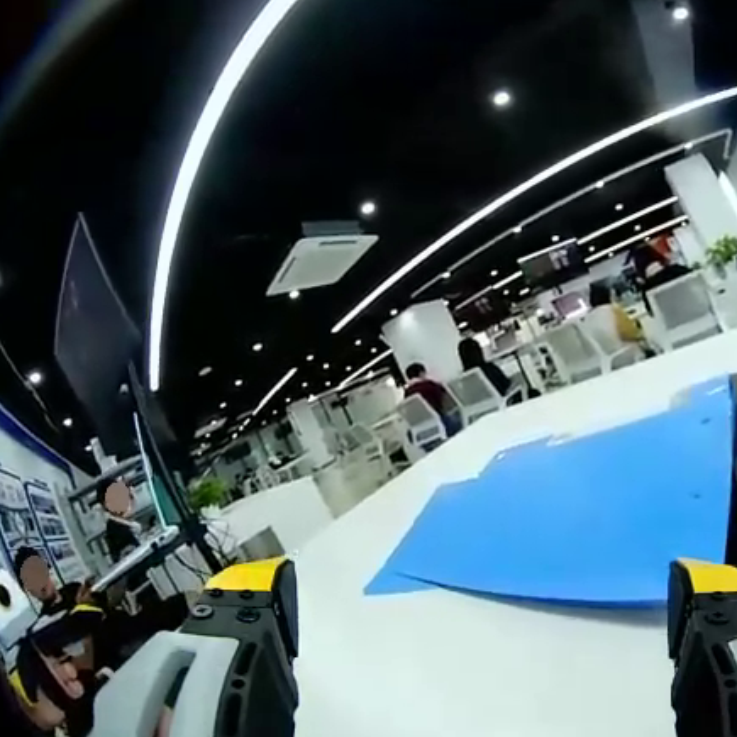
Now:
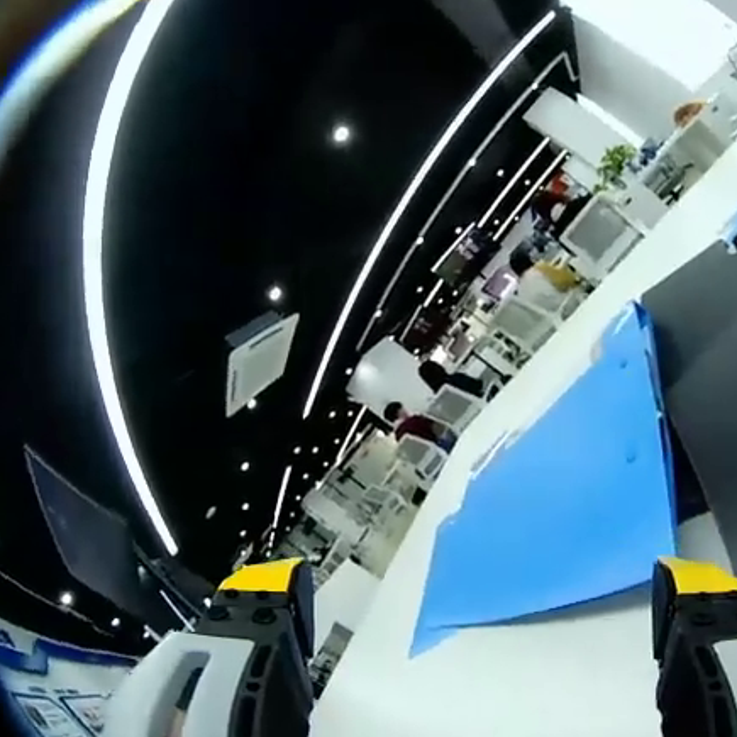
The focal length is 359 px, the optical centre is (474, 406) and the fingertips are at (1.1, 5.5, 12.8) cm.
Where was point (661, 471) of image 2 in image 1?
[720, 516]
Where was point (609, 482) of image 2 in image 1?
[655, 511]
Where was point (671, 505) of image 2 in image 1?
[724, 548]
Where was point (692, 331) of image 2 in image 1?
out of view
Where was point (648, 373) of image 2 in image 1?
[726, 435]
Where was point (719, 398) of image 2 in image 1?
out of view
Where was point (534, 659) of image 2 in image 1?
[523, 641]
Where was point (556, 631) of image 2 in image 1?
[555, 622]
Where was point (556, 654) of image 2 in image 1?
[551, 642]
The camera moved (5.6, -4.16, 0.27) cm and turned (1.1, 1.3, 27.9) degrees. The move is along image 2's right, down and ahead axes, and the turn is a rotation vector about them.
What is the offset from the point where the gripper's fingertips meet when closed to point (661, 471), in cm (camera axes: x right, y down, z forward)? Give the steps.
Match in image 1: (720, 516)
Lens distortion: too large to triangulate
Depth by eye ~ 17.3 cm
Right of the camera ~ 10.1 cm
Down from the camera ~ 3.5 cm
Offset = (right, down, depth) - fingertips = (10.1, 3.5, 17.3) - (1.1, 5.5, 12.8) = (9.0, -2.0, 4.5) cm
Between the fingers? no
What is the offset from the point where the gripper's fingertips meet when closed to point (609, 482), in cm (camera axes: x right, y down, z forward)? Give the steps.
Match in image 1: (655, 511)
Lens distortion: too large to triangulate
Depth by eye ~ 21.4 cm
Right of the camera ~ 8.6 cm
Down from the camera ~ 4.8 cm
Offset = (right, down, depth) - fingertips = (8.6, 4.8, 21.4) - (1.1, 5.5, 12.8) = (7.5, -0.7, 8.6) cm
Between the fingers? no
